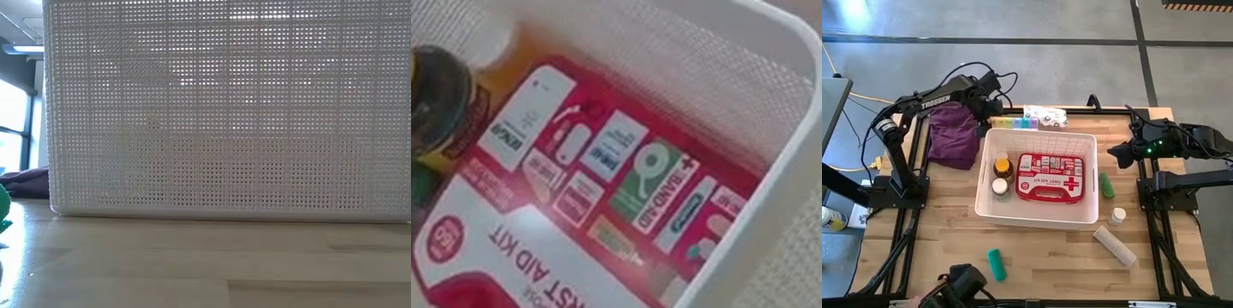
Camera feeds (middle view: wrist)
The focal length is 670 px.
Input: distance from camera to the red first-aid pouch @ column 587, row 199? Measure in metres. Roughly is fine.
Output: approximately 0.36 m
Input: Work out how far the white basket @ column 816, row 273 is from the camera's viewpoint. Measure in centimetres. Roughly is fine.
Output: approximately 22 cm
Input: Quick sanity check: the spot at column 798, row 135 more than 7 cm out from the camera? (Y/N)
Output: Y
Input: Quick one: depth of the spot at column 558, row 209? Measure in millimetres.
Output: approximately 366 mm
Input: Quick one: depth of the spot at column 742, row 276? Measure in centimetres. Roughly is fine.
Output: approximately 17 cm
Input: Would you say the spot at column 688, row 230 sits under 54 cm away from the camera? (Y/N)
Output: Y
